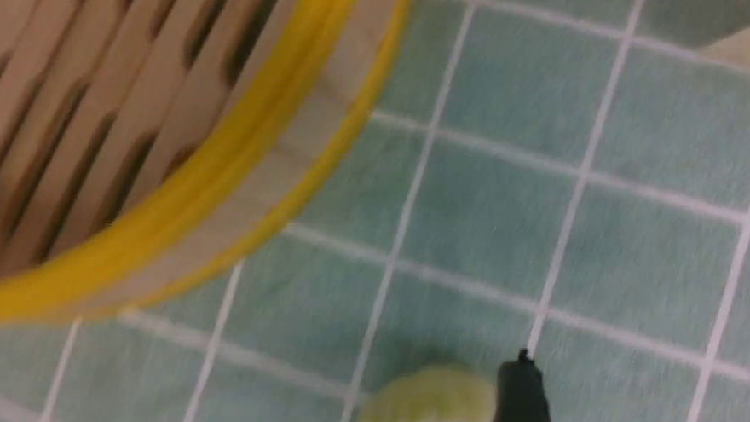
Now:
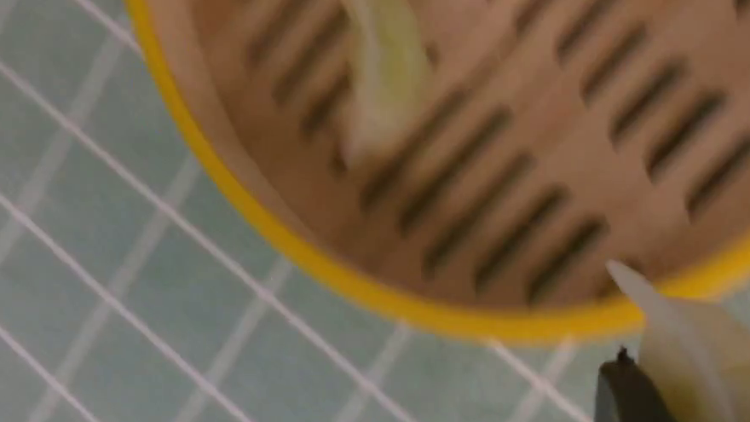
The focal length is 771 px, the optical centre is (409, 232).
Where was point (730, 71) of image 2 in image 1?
out of view
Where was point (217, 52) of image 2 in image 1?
out of view
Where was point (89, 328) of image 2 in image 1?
out of view
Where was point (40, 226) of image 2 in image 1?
out of view
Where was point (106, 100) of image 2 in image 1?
out of view
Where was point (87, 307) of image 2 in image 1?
out of view
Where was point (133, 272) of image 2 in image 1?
out of view
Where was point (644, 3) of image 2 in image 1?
out of view
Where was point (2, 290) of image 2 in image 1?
out of view
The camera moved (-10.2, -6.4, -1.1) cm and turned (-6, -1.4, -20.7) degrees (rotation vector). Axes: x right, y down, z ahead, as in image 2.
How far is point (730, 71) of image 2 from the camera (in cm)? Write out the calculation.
Match in image 1: out of view, so can't triangulate
Estimated depth ≈ 22.4 cm
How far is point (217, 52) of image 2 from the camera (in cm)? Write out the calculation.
Match in image 1: out of view, so can't triangulate
Estimated depth ≈ 24.8 cm
